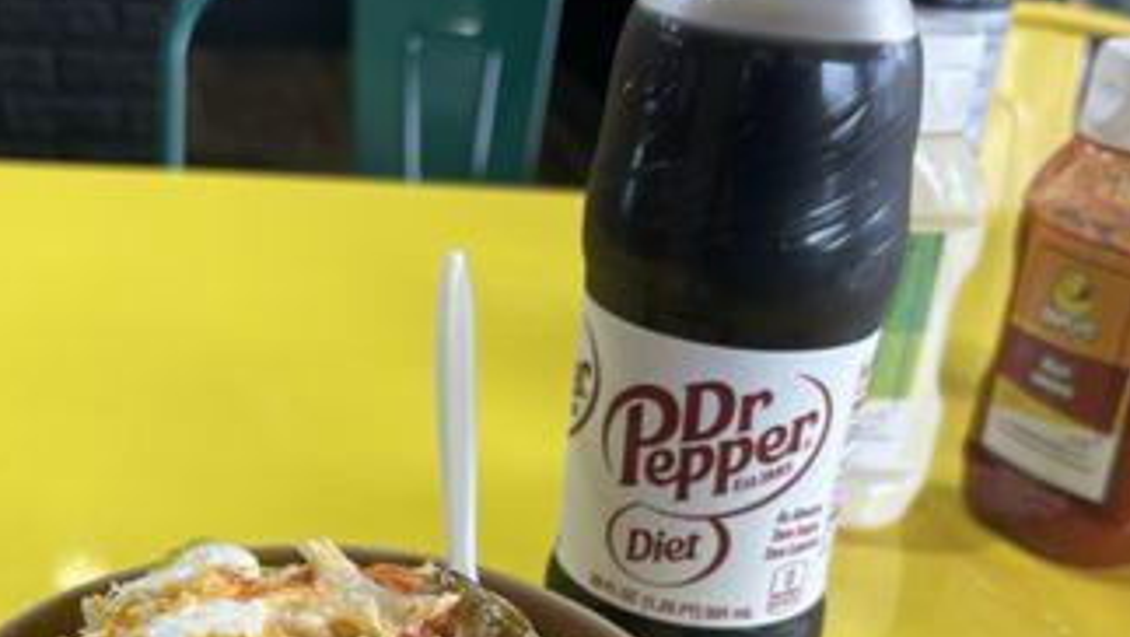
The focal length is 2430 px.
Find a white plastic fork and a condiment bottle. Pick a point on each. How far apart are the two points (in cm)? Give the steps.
White plastic fork: at (456, 411), depth ≈ 55.0 cm
Condiment bottle: at (1128, 299), depth ≈ 64.1 cm
Gap in the image plane ≈ 17.9 cm
Depth gap = 64.1 − 55.0 = 9.1 cm
Total distance = √(gap in the image plane² + depth gap²) = √(17.9² + 9.1²) = 20.1 cm
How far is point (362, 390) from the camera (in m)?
0.765
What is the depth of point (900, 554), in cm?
69.8
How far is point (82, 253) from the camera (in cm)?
85.2
